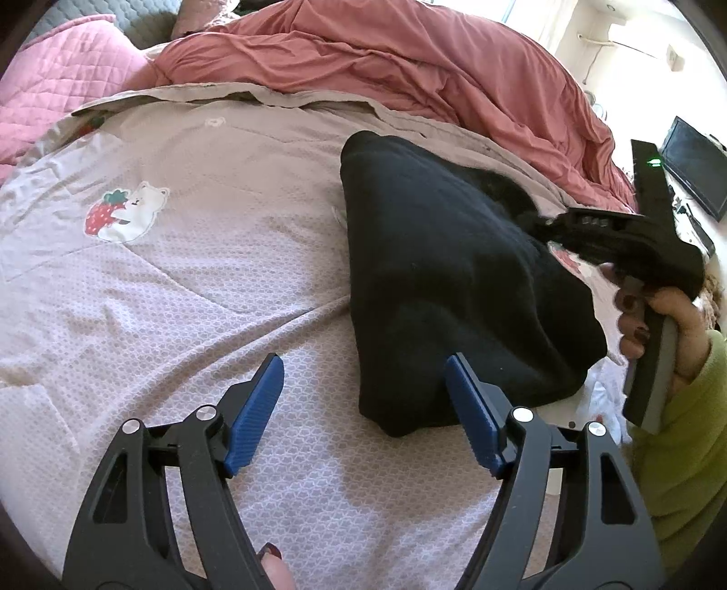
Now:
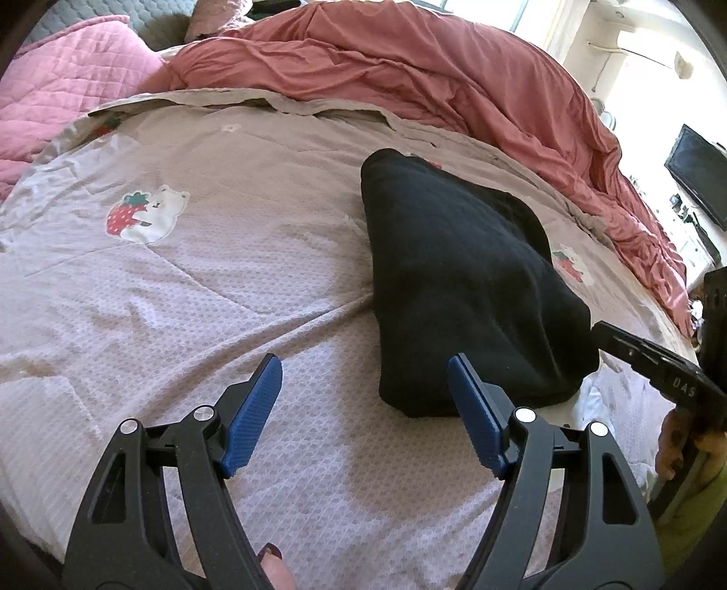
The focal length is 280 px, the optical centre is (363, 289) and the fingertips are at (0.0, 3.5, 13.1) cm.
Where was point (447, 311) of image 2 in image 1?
[435, 308]
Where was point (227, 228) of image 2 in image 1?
[208, 223]
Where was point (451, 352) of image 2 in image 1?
[450, 351]
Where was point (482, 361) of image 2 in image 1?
[477, 361]
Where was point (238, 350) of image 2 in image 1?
[215, 353]
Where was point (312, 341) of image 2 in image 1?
[297, 342]
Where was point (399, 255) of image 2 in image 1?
[384, 250]
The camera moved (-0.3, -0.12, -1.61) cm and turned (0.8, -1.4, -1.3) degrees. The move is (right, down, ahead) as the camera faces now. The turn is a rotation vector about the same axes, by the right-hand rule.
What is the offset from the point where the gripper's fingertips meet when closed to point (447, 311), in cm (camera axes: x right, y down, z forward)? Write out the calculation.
In image 1: (435, 308)
Lens distortion: small
With the camera's turn undone = (435, 308) rotated by (-0.8, 1.4, 1.3) degrees = (442, 314)
Shift in x = 442 − 447 = -5 px, too small to triangulate
Depth by eye ≈ 15.0 cm
Right of the camera ≈ 4.7 cm
Down from the camera ≈ 1.2 cm
From the fingertips = (right, down, depth) − fingertips = (4.7, 1.2, 15.0) − (0.0, 3.5, 13.1) = (4.7, -2.3, 1.9) cm
Between the fingers? no
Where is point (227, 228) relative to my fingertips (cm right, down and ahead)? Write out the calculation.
In image 1: (208, 223)
Lens distortion: too large to triangulate
Depth by eye ≈ 21.7 cm
Right of the camera ≈ -11.7 cm
Down from the camera ≈ -5.3 cm
From the fingertips = (right, down, depth) − fingertips = (-11.7, -5.3, 21.7) − (0.0, 3.5, 13.1) = (-11.7, -8.8, 8.6) cm
Between the fingers? no
